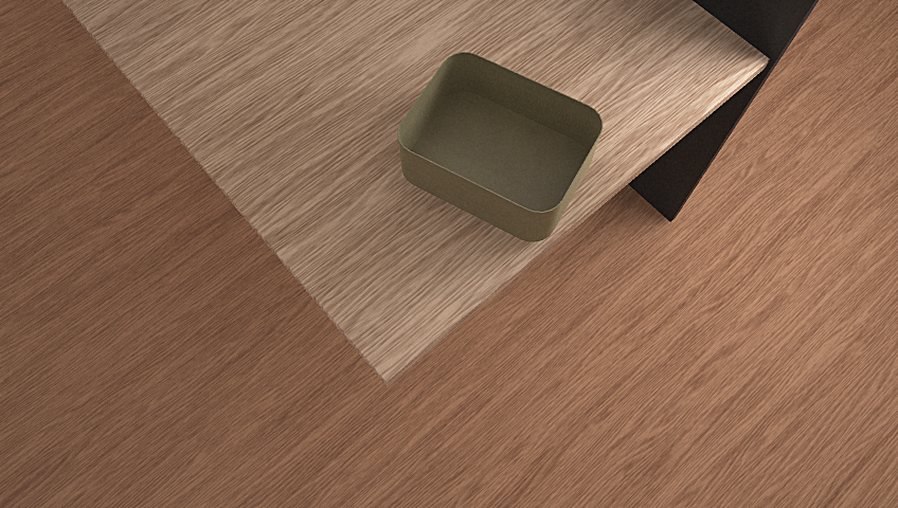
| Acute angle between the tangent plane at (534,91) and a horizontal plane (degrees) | 90 |
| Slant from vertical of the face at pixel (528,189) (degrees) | 90 |
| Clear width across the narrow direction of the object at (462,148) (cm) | 20.6 |
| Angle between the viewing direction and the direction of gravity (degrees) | 23 |
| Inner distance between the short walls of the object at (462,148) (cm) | 27.3 |
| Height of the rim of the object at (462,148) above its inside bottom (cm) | 10.1 |
